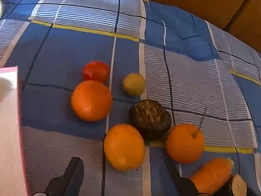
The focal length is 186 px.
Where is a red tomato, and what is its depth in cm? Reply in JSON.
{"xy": [96, 72], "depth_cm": 19.0}
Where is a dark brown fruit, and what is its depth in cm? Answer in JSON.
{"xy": [150, 118], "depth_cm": 17.7}
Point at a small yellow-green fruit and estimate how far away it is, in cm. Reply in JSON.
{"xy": [133, 84], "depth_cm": 20.0}
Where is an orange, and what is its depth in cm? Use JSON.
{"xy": [124, 147], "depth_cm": 14.9}
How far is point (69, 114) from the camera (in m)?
0.177
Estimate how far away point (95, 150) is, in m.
0.165
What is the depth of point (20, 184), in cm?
12.7
